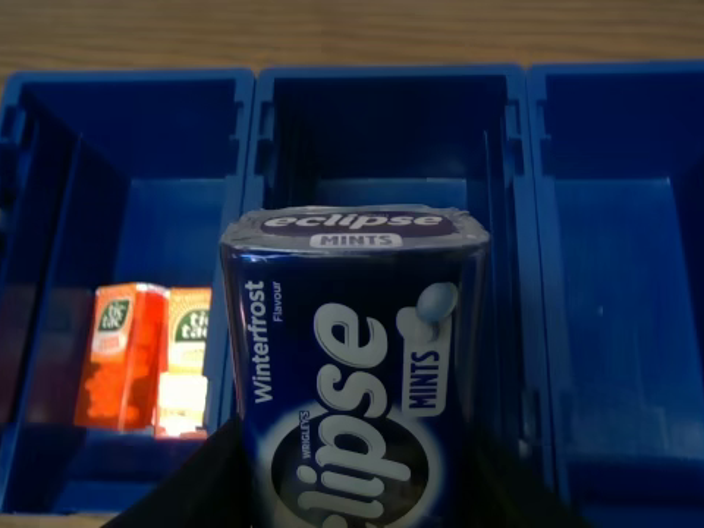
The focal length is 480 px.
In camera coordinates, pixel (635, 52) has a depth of 266 mm.
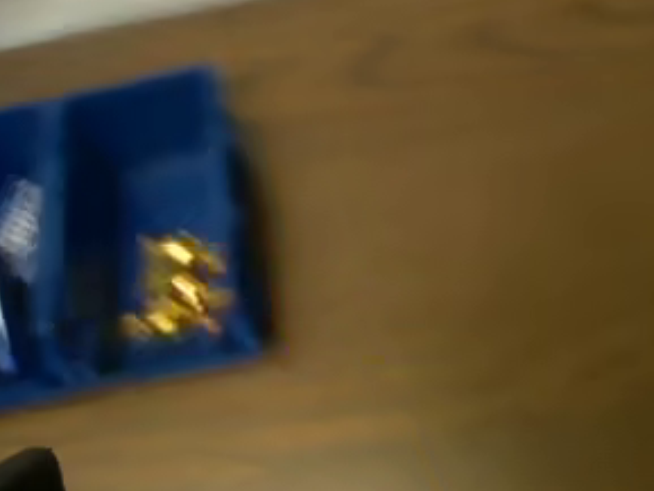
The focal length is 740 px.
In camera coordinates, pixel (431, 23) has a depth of 536 mm.
